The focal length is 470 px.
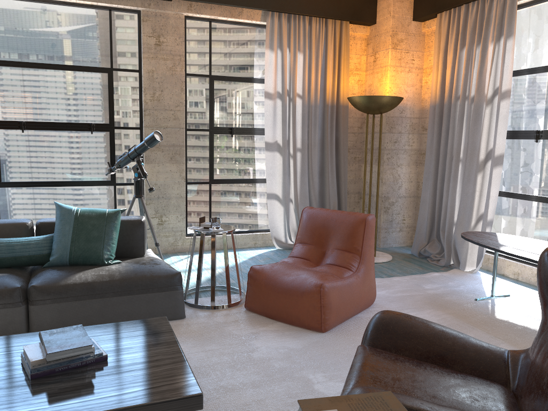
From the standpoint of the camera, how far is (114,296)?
3318mm

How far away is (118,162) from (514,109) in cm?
403

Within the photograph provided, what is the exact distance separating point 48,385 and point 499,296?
364cm

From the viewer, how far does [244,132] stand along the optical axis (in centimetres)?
578

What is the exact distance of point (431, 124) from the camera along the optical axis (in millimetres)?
5590

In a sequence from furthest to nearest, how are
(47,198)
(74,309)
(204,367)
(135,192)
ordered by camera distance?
(47,198)
(135,192)
(74,309)
(204,367)

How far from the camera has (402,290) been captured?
14.0ft

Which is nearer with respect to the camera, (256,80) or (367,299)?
(367,299)

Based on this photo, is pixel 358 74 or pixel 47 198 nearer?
pixel 47 198

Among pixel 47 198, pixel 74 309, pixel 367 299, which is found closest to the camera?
pixel 74 309

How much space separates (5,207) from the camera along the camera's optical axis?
4931mm

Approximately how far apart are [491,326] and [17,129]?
476 cm

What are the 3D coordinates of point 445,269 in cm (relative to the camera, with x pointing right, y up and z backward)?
(183, -68, -508)

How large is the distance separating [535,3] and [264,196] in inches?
138

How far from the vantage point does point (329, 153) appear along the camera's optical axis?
235 inches

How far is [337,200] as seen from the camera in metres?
6.00

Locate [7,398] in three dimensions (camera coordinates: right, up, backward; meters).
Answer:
(-1.04, -0.75, -1.85)

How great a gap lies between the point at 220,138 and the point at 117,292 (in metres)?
2.80

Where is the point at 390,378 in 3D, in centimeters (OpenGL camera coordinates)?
(45, -66, -182)

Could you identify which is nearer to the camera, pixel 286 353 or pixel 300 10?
pixel 286 353

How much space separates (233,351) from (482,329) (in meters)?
1.81

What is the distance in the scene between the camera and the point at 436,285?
14.6 feet

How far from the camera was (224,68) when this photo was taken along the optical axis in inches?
220
